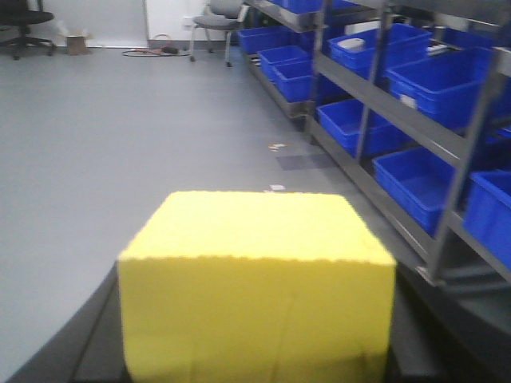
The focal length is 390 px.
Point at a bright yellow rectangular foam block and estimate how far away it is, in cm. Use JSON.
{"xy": [255, 279], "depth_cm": 7.4}
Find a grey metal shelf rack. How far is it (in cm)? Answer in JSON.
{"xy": [396, 108], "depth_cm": 161.2}
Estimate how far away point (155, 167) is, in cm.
225.5
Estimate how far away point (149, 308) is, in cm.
7.6
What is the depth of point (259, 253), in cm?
7.4
